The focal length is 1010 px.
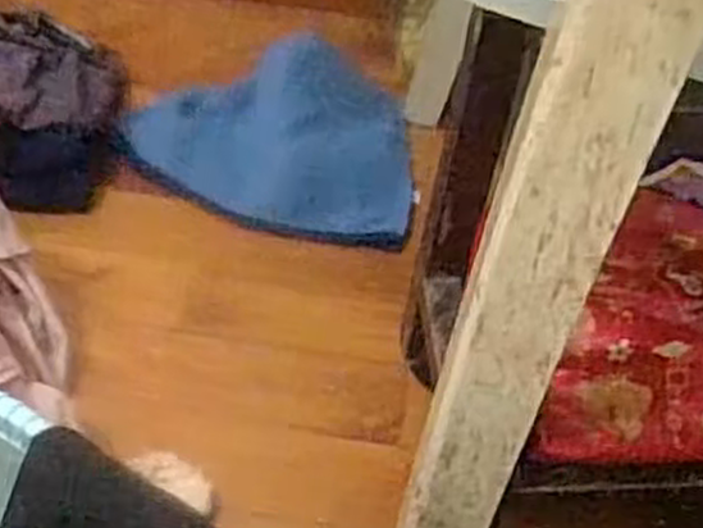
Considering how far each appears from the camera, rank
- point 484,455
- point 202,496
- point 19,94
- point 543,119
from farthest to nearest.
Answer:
1. point 19,94
2. point 202,496
3. point 484,455
4. point 543,119

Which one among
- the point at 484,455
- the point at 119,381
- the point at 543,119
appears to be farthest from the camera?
the point at 119,381

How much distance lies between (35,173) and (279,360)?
0.340m

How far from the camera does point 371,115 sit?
113.0 centimetres

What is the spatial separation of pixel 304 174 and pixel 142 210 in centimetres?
17.6

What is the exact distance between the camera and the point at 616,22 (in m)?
0.405

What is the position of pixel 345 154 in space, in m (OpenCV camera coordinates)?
(-0.007, -0.119, 1.107)

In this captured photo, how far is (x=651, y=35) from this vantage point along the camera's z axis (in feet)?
1.333

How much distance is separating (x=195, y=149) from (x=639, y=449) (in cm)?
59.8

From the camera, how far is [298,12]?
1.263 metres

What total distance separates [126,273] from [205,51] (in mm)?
400

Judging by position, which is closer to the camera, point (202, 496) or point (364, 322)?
point (202, 496)

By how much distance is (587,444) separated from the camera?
718mm

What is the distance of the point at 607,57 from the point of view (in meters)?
0.415

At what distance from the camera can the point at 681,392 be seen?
719 millimetres

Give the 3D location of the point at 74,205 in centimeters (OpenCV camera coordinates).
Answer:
(-29.2, -6.1, 106.7)

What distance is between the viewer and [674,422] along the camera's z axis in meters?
0.718

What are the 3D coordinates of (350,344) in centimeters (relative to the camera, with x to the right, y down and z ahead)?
(-0.1, 7.7, 97.4)

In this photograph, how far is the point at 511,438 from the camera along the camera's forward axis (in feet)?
1.839

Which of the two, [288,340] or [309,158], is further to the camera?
[309,158]

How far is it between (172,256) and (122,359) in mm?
153
